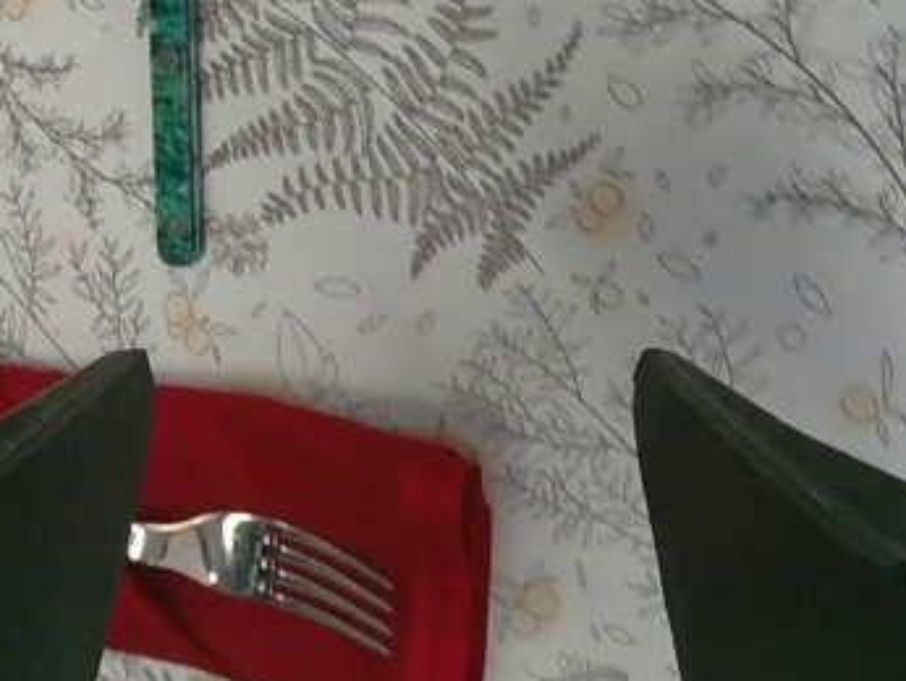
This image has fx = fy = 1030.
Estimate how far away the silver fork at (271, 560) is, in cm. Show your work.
True size ≈ 2.2 cm
Edge pixels: (257, 597), (285, 524)
Apparent size = √((285 - 257)² + (597 - 524)²) = 78 px
Depth = focal length × true size / apparent size = 1030 × 2.2 / 78 = 29.1 cm
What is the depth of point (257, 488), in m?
0.282
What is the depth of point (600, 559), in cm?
27.0
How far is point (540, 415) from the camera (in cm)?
27.0
